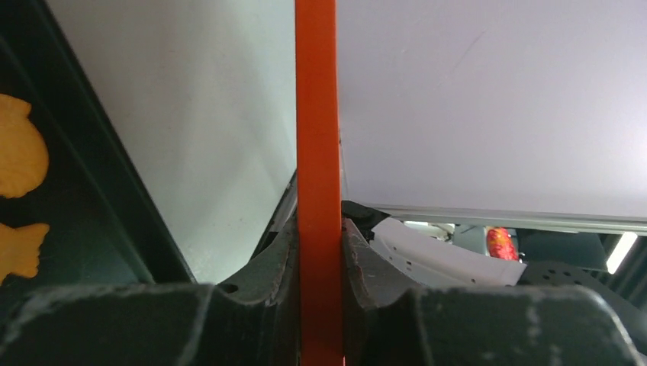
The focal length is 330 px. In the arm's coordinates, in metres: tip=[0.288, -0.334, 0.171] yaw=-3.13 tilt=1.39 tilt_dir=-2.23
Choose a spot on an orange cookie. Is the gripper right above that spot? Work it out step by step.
Orange cookie: pixel (23, 149)
Where the gripper would land: (68, 216)
Gap right in the image: about -0.034 m
Gap up in the image: about 0.036 m
Image right, in the arm's axes = (cos(yaw), sin(yaw)) = (cos(-3.13), sin(-3.13)) = (-1.000, -0.012)
Image up, in the arm's axes = (-sin(yaw), cos(yaw)) = (0.012, -1.000)
Move = gap right * image right + gap up * image up = -0.034 * (-1.000, -0.012) + 0.036 * (0.012, -1.000) = (0.034, -0.036) m
New position = tip + move = (0.288, -0.334) + (0.034, -0.036) = (0.322, -0.370) m
Length of the move = sqrt(0.034^2 + (-0.036)^2) = 0.050 m
Lined up (within 0.02 m)? 0.050 >= 0.02, so no
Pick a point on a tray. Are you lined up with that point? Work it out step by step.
Tray: pixel (108, 245)
Where the gripper would land: (68, 216)
Gap right in the image: about 0.028 m
Gap up in the image: about -0.022 m
Image right, in the arm's axes = (cos(yaw), sin(yaw)) = (cos(-3.13), sin(-3.13)) = (-1.000, -0.012)
Image up, in the arm's axes = (-sin(yaw), cos(yaw)) = (0.012, -1.000)
Move = gap right * image right + gap up * image up = 0.028 * (-1.000, -0.012) + (-0.022) * (0.012, -1.000) = (-0.028, 0.022) m
New position = tip + move = (0.288, -0.334) + (-0.028, 0.022) = (0.260, -0.312) m
Length of the move = sqrt((-0.028)^2 + 0.022^2) = 0.036 m
Lined up (within 0.02 m)? 0.036 >= 0.02, so no
